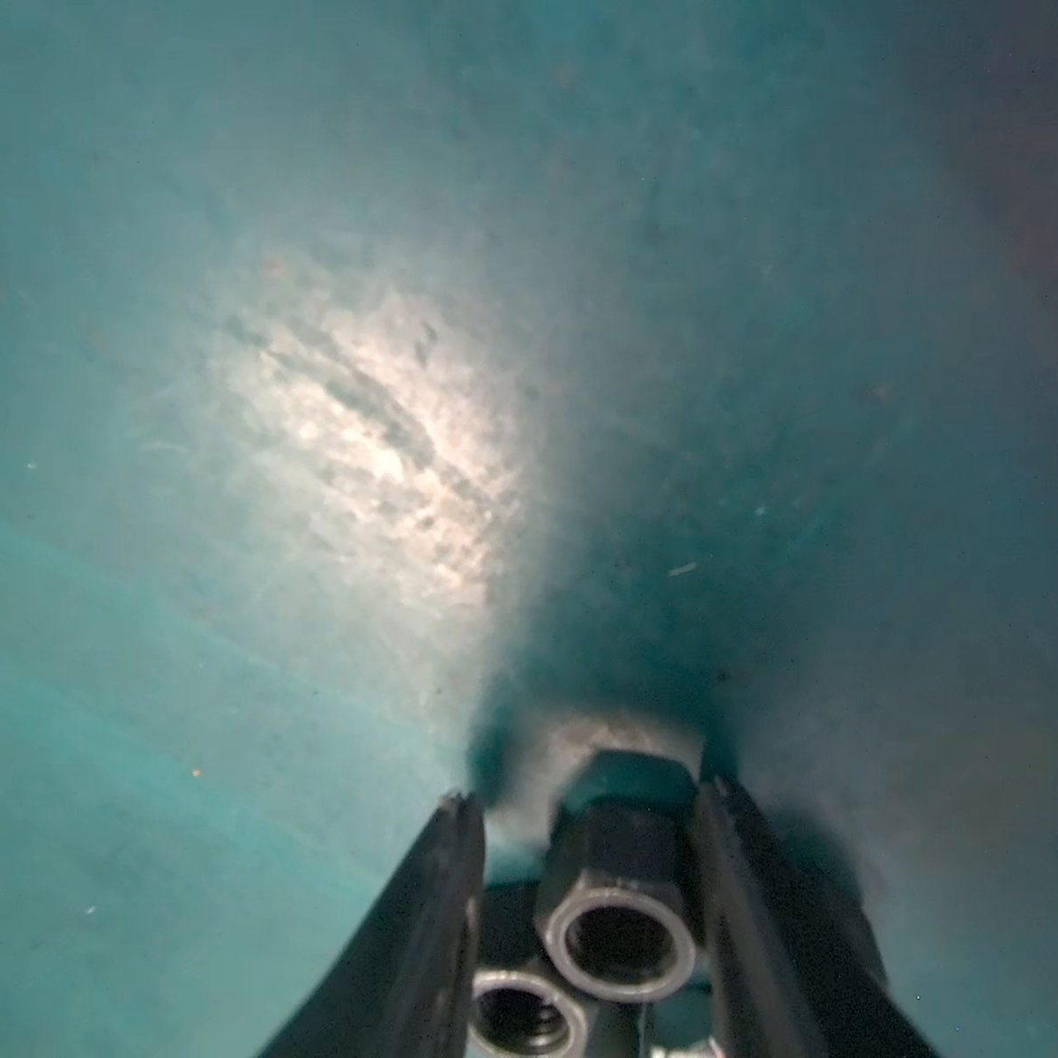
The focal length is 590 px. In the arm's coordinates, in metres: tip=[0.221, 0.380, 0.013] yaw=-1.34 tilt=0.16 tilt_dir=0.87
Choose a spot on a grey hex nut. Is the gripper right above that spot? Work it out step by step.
Grey hex nut: pixel (612, 907)
Going straight down, the gripper lands at: (574, 852)
Offset right in the image ≈ 0.006 m
Offset up in the image ≈ 0.001 m
Image right, in the arm's axes = (cos(yaw), sin(yaw)) = (cos(-1.34), sin(-1.34)) = (0.229, -0.973)
Image up, in the arm's axes = (-sin(yaw), cos(yaw)) = (0.973, 0.229)
Move = offset right × image right + offset up × image up = 0.006 × (0.229, -0.973) + 0.001 × (0.973, 0.229) = (0.002, -0.006) m
New position = tip + move = (0.221, 0.380) + (0.002, -0.006) = (0.223, 0.374) m
Length of the move = √(0.002² + (-0.006)²) = 0.006 m
Lined up (within 0.02 m)? 0.006 < 0.02, so yes
